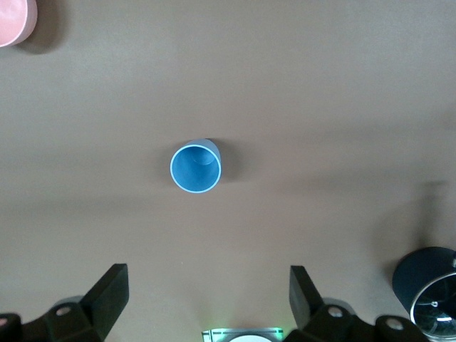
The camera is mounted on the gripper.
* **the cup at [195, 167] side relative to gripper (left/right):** left
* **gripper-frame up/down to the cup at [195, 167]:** up by 1.1 inches
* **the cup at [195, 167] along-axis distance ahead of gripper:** 13.8 inches
